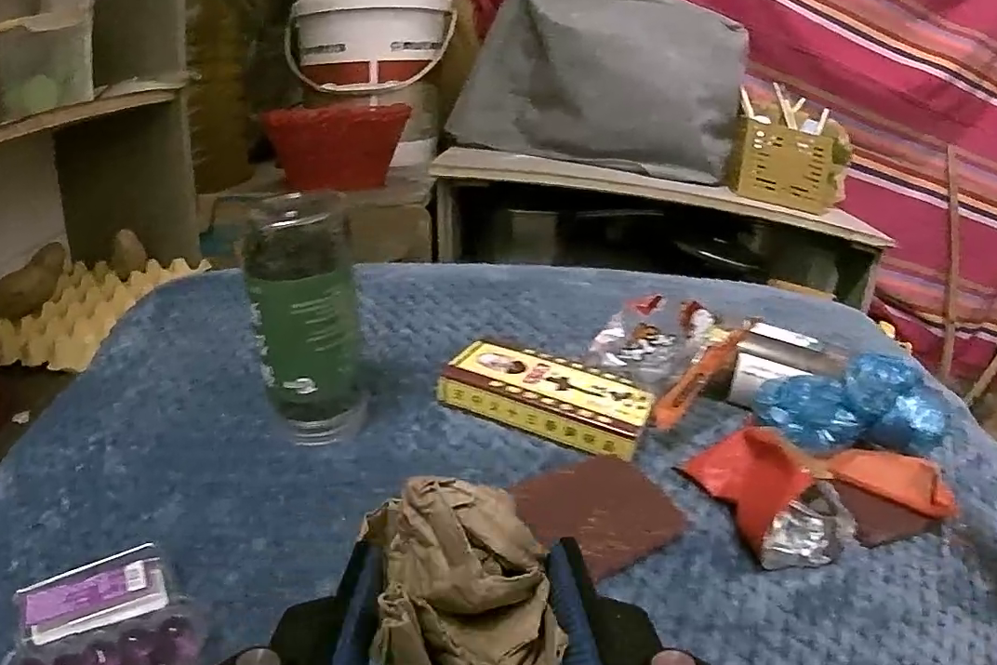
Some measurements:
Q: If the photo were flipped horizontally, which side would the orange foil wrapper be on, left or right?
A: left
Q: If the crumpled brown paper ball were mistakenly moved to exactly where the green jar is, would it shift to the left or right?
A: left
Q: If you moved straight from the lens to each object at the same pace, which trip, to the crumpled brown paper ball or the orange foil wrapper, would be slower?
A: the orange foil wrapper
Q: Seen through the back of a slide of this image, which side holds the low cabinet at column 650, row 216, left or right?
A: left
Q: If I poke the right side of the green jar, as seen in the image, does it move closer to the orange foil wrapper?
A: no
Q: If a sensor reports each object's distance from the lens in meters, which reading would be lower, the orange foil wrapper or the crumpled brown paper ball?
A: the crumpled brown paper ball
